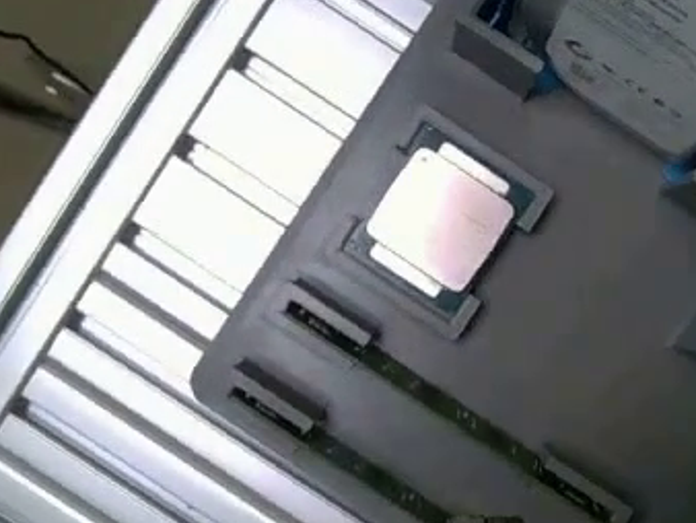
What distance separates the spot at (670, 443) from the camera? 289 mm
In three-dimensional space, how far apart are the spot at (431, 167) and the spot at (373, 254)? 37 mm
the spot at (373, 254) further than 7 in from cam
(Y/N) Y
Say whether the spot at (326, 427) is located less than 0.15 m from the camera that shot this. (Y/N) N
